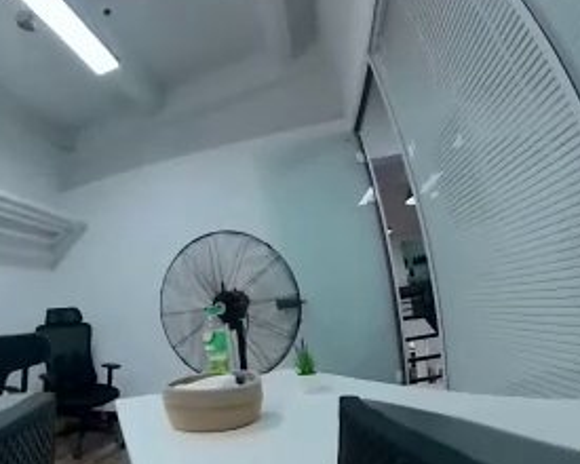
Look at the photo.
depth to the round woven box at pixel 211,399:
1.8 ft
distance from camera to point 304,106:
9.9 ft
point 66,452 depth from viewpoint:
5.6 ft
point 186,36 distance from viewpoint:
8.8 ft
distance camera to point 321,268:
8.7 ft
